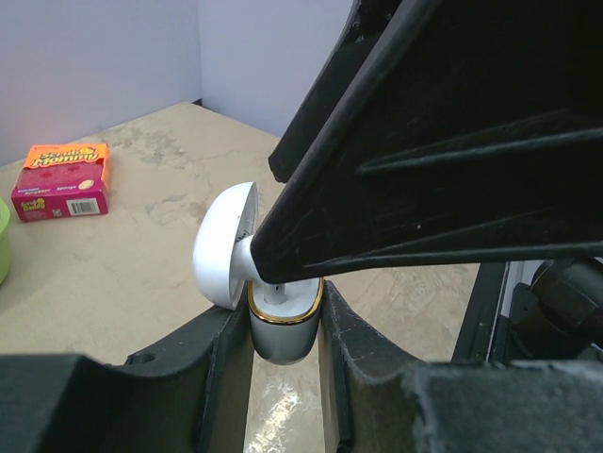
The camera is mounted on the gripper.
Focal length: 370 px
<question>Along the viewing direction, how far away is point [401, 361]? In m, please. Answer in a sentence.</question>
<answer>Along the camera's viewing axis, point [401, 361] is 0.071 metres out.</answer>
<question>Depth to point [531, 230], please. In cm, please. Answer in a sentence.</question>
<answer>From the lens, point [531, 230] is about 7.6 centimetres away.</answer>
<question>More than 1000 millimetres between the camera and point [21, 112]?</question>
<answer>no</answer>
